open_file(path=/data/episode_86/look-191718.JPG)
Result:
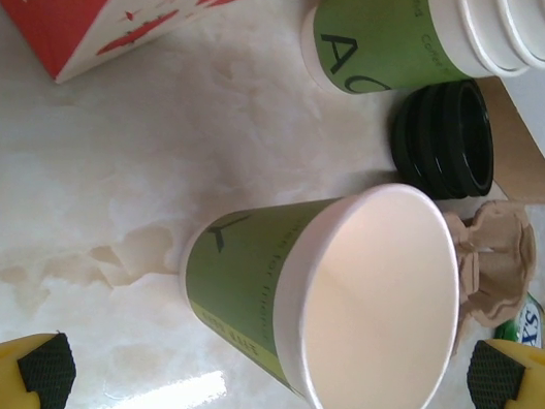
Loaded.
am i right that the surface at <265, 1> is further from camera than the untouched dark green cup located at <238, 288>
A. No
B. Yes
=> B.
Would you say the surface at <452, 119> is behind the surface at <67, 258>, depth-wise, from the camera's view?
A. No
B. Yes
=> B.
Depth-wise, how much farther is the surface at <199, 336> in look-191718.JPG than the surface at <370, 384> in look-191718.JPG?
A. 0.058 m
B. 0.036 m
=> A.
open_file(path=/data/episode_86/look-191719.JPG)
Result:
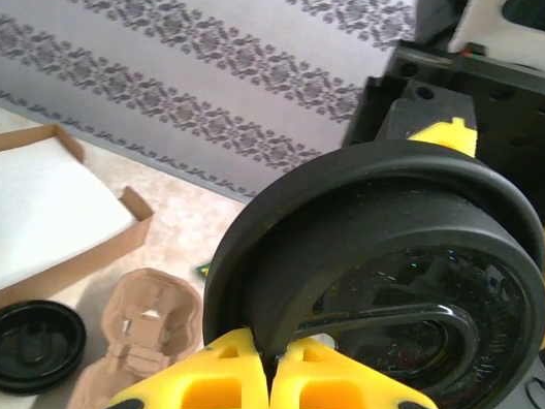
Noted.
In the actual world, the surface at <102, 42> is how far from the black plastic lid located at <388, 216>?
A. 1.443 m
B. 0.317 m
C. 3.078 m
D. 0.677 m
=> D.
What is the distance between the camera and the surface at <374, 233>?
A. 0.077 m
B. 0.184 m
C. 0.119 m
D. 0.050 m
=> A.
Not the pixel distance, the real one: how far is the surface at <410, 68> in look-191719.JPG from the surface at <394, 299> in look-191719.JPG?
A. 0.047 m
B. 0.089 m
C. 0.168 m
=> B.
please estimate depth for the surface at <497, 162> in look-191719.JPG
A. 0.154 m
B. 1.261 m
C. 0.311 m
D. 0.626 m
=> A.
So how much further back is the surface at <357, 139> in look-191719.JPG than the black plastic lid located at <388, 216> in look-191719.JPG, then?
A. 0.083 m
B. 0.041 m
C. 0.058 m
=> A.
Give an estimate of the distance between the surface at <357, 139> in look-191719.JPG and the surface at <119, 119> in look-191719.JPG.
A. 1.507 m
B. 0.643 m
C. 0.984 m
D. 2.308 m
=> B.
